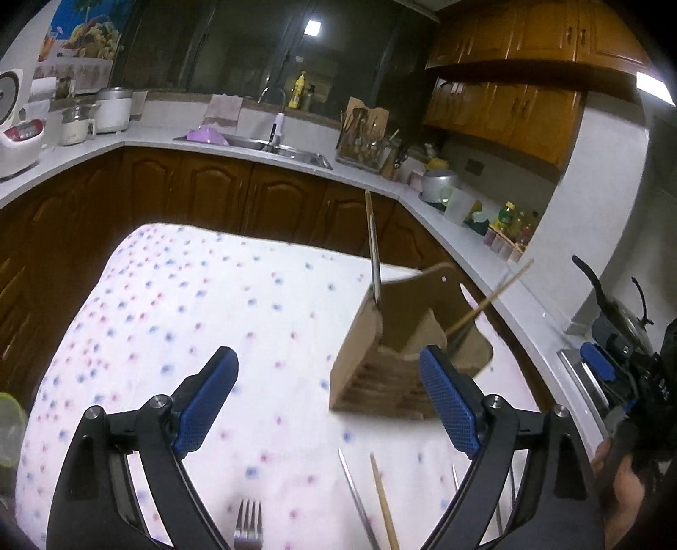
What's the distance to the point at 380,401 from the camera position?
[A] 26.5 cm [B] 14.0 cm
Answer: A
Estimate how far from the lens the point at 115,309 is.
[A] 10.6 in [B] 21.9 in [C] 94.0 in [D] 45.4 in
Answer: A
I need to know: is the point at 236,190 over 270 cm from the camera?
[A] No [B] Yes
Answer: A
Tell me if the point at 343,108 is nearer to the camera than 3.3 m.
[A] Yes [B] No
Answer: A
